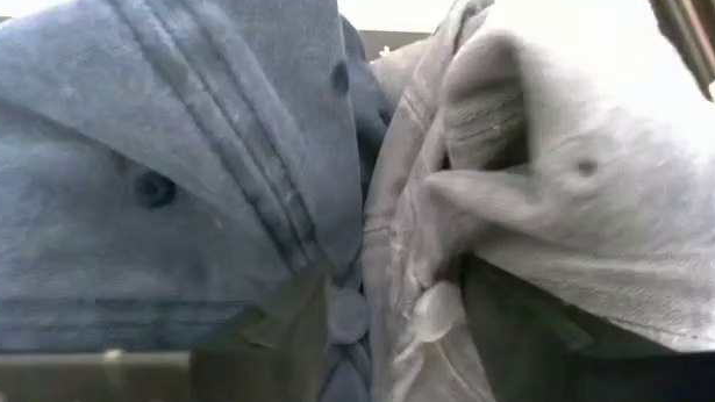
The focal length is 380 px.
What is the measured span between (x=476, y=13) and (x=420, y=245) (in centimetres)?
6.3

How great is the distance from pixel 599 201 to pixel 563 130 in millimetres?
17

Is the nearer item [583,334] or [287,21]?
[583,334]

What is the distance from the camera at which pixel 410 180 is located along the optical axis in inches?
4.21

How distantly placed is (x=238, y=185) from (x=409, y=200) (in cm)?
4.6

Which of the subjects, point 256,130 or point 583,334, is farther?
point 256,130

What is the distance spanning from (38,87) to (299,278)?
65mm

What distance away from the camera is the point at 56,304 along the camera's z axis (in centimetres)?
7.7

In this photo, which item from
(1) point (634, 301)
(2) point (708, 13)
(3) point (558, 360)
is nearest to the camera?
(3) point (558, 360)

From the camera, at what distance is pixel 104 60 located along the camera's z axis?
75mm

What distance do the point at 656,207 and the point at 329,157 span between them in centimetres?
7.6

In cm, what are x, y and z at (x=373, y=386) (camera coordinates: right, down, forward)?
(0.5, 5.4, 10.9)

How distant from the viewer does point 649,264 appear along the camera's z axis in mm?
81

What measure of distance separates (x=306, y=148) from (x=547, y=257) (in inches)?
2.53

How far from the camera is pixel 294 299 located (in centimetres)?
7.7

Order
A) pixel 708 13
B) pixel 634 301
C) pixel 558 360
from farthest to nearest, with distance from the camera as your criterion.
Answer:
pixel 708 13
pixel 634 301
pixel 558 360

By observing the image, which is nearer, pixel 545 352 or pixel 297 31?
pixel 545 352

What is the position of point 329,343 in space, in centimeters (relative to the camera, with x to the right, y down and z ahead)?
(-0.8, 4.0, 10.6)

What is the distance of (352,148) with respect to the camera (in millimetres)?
107

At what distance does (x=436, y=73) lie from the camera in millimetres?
104

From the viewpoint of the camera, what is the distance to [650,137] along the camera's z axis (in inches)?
3.02

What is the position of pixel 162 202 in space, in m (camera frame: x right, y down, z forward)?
(-0.047, 0.000, 0.090)

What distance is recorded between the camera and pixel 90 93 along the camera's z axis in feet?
0.248
